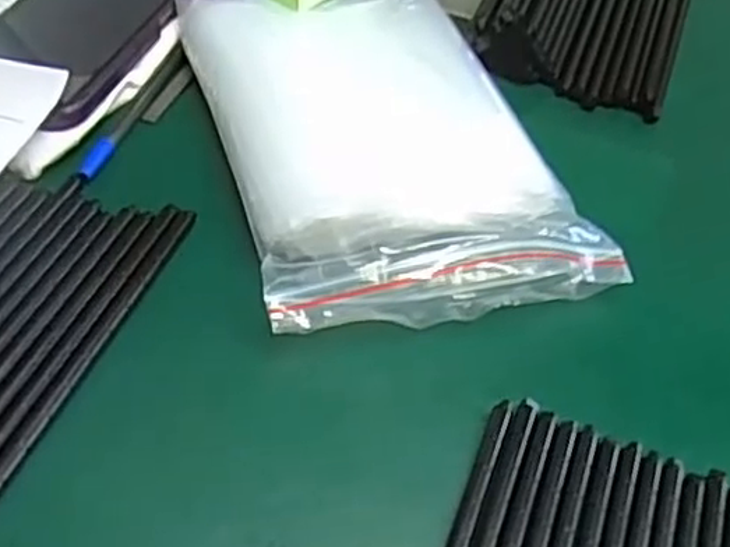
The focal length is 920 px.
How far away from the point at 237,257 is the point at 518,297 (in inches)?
4.78

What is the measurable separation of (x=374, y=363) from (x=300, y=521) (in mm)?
73

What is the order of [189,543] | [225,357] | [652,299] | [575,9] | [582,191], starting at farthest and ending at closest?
[575,9]
[582,191]
[652,299]
[225,357]
[189,543]

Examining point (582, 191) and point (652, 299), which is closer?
point (652, 299)

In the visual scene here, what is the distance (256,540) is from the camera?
0.311 metres

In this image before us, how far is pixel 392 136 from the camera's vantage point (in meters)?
0.430

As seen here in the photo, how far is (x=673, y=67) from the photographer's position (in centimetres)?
52.5

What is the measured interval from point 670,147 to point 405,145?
0.153m

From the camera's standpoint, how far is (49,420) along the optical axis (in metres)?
0.334

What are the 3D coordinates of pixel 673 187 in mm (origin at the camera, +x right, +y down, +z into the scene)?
(156, -43, 459)

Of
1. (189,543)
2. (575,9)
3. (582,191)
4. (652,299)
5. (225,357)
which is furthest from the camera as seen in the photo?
(575,9)

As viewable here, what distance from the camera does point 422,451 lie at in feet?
1.106

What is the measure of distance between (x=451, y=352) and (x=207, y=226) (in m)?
0.124

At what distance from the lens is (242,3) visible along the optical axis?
19.09 inches

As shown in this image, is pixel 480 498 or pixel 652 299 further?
pixel 652 299

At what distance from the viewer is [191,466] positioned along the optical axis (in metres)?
0.328

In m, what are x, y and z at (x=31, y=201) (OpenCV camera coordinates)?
(-0.147, -0.032, 0.406)

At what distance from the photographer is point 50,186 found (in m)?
0.414

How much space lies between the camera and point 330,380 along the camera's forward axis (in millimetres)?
358

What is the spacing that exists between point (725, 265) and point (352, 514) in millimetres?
219

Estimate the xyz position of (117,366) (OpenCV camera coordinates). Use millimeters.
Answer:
(-95, 35, 353)

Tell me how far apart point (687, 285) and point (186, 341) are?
8.78 inches
